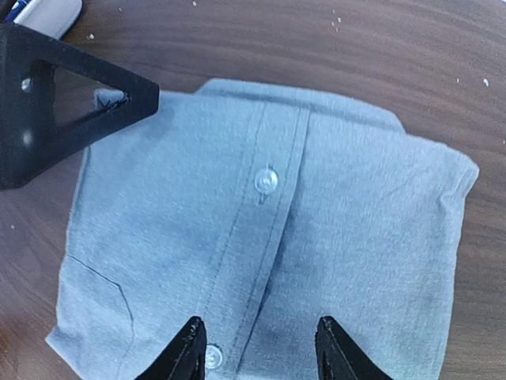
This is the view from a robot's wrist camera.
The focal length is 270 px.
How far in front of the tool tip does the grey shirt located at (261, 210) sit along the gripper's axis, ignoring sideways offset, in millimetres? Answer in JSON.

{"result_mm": 54}

